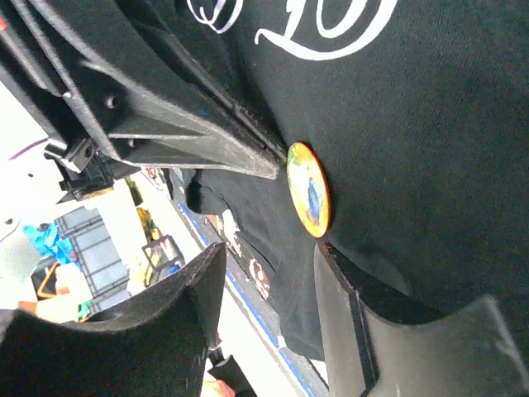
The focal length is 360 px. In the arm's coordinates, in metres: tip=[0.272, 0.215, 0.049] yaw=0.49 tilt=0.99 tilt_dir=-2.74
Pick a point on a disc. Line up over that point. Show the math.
Disc: at (306, 181)
Where the gripper would land: (319, 221)
Gap right in the picture ~ -0.013 m
Gap up in the picture ~ 0.012 m
Picture right, in the arm's axes = (cos(yaw), sin(yaw)) = (cos(0.49), sin(0.49)) = (0.882, 0.471)
Picture up, in the arm's axes = (-sin(yaw), cos(yaw)) = (-0.471, 0.882)
Move = gap right * picture right + gap up * picture up = -0.013 * (0.882, 0.471) + 0.012 * (-0.471, 0.882) = (-0.017, 0.004) m
New position = tip + move = (0.272, 0.215) + (-0.017, 0.004) = (0.255, 0.219) m
Distance to move = sqrt((-0.017)**2 + 0.004**2) = 0.017 m
Lined up before the move (within 0.02 m)? 0.017 < 0.02, so yes
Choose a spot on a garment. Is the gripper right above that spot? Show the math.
Garment: at (457, 121)
Where the gripper would land: (319, 221)
Gap right in the picture ~ 0.039 m
Gap up in the picture ~ 0.071 m
Picture right, in the arm's axes = (cos(yaw), sin(yaw)) = (cos(0.49), sin(0.49)) = (0.882, 0.471)
Picture up, in the arm's axes = (-sin(yaw), cos(yaw)) = (-0.471, 0.882)
Move = gap right * picture right + gap up * picture up = 0.039 * (0.882, 0.471) + 0.071 * (-0.471, 0.882) = (0.001, 0.081) m
New position = tip + move = (0.272, 0.215) + (0.001, 0.081) = (0.273, 0.296) m
Distance to move = sqrt(0.001**2 + 0.081**2) = 0.081 m
Lined up (within 0.02 m)? 0.081 >= 0.02, so no
